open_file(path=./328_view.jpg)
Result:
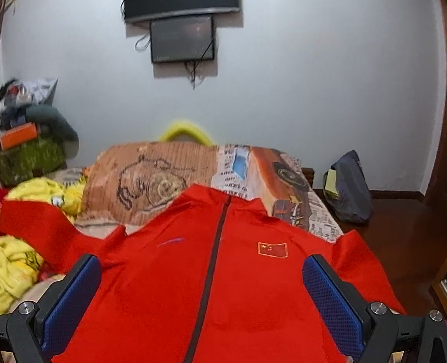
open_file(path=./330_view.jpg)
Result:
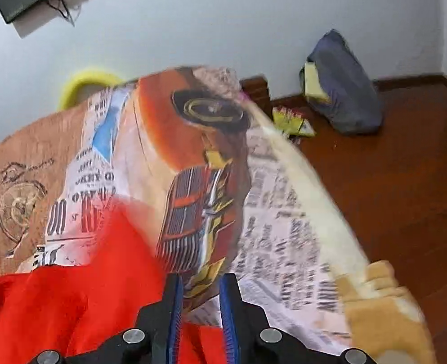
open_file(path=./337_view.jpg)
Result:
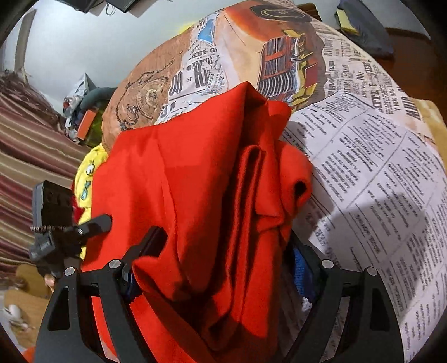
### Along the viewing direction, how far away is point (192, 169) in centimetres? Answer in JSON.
{"value_cm": 7.0}

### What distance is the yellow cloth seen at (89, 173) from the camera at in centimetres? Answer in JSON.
{"value_cm": 47.9}

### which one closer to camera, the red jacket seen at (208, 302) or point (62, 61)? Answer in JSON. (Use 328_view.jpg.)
{"value": "red jacket seen at (208, 302)"}

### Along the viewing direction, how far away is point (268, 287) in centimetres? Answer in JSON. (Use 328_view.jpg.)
{"value_cm": 35.6}

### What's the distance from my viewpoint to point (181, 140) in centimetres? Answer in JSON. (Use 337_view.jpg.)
{"value_cm": 8.0}

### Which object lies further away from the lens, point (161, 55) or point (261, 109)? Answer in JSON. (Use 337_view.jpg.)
{"value": "point (161, 55)"}

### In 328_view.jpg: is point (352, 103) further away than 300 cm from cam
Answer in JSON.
{"value": false}

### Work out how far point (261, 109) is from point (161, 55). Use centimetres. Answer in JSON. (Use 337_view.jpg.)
{"value_cm": 56.4}

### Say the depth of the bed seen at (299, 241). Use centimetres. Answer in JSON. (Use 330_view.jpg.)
{"value_cm": 27.9}

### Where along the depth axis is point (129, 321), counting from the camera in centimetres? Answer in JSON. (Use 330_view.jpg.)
{"value_cm": 17.0}

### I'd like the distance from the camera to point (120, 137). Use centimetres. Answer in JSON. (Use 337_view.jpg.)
{"value_cm": 22.4}

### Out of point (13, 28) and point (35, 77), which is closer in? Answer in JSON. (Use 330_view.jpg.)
{"value": "point (13, 28)"}

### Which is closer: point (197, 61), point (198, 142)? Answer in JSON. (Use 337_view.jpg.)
{"value": "point (198, 142)"}

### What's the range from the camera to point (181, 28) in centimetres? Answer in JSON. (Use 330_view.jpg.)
{"value_cm": 107.7}

